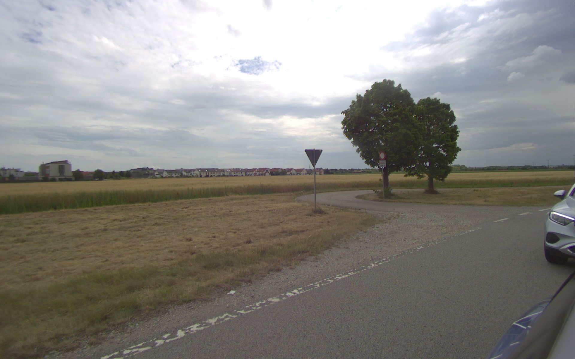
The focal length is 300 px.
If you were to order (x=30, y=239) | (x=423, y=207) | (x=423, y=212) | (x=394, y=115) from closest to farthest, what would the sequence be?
(x=30, y=239)
(x=423, y=212)
(x=423, y=207)
(x=394, y=115)

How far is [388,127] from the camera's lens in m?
20.5

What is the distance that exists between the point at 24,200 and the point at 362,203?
1816 cm

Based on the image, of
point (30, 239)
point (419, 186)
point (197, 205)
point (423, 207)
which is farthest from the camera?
point (419, 186)

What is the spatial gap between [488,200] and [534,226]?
398 inches

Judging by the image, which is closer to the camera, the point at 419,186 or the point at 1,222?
the point at 1,222

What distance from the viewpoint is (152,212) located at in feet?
42.5

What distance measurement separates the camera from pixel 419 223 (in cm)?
979

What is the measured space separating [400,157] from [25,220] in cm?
2362

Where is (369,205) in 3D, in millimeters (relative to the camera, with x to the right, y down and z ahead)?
(4466, 1486, 15483)

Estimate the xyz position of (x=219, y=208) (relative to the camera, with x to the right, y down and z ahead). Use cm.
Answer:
(-318, 155, 1482)

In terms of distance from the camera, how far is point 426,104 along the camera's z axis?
26457 mm

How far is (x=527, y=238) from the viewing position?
22.5ft

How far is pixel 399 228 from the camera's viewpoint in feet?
29.2

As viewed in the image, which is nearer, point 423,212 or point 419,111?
point 423,212

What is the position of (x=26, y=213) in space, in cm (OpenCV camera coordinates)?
(-1220, 169, 1412)

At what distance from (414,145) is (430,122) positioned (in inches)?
268

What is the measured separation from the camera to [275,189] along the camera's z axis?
92.4ft

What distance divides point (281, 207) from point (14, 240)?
996cm

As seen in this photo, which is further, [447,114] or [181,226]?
[447,114]

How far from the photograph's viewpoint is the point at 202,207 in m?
14.6

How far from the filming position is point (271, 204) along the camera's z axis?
53.8ft

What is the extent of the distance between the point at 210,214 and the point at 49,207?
10.0 meters
